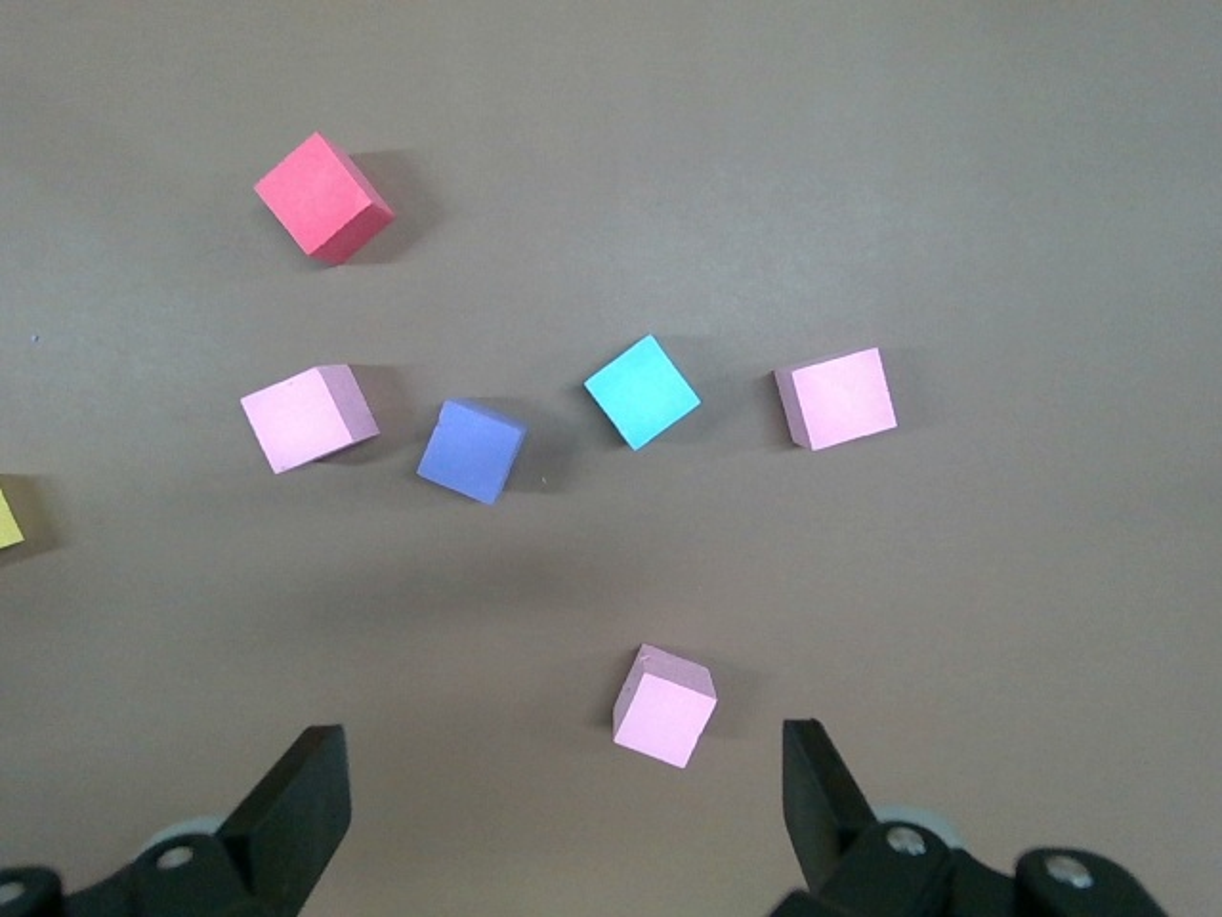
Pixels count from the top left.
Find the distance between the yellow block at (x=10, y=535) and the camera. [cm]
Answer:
Around 59.0 centimeters.
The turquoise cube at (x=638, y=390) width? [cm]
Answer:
Roughly 5.6 centimeters.
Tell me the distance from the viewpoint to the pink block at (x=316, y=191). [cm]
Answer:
Somewhere near 50.2 centimeters.
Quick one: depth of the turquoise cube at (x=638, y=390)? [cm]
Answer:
Its depth is about 52.1 centimeters.
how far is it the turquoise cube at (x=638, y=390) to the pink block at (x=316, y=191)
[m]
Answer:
Straight line: 0.260 meters.
